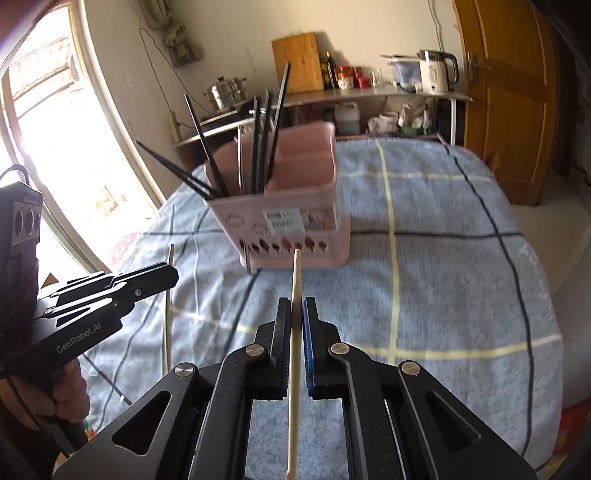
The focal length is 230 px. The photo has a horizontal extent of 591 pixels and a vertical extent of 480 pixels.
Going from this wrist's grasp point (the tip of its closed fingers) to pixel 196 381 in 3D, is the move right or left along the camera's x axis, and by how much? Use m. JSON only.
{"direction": "left", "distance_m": 0.034}

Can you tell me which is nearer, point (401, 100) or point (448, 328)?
point (448, 328)

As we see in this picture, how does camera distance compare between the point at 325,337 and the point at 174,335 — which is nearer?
the point at 325,337

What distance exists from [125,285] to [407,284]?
254 millimetres

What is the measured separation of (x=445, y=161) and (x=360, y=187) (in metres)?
0.206

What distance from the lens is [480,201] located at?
0.264m

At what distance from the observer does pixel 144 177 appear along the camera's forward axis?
1231mm

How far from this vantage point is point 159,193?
133.1cm

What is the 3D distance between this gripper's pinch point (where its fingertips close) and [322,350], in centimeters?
5.1

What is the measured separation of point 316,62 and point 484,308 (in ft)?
5.040

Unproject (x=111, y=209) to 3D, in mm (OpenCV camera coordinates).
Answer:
(-3257, -680, 3052)

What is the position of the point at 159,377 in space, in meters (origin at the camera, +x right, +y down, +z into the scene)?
(-0.166, 0.159, 0.210)

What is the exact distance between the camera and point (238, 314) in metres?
0.252

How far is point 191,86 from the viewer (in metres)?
1.309

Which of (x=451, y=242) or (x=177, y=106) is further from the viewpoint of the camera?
(x=177, y=106)

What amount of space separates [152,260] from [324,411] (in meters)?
0.384

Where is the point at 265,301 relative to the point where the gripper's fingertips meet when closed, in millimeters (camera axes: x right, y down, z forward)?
(-34, 25, 126)

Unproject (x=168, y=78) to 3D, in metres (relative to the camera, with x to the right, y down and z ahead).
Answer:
(-0.896, -1.213, 1.092)

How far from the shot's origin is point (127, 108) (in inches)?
35.97

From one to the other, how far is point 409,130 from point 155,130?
1.634 meters

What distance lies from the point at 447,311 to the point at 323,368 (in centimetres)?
18.4

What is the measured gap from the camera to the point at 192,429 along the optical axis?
0.155ft

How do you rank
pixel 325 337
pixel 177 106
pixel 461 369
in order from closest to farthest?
pixel 325 337 < pixel 461 369 < pixel 177 106

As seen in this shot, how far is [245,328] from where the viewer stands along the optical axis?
23.8 centimetres

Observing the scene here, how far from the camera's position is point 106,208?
2948 mm

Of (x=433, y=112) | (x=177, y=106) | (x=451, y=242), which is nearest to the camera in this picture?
(x=451, y=242)

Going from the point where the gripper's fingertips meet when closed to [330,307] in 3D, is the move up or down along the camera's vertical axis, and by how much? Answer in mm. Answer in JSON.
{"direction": "down", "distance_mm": 26}
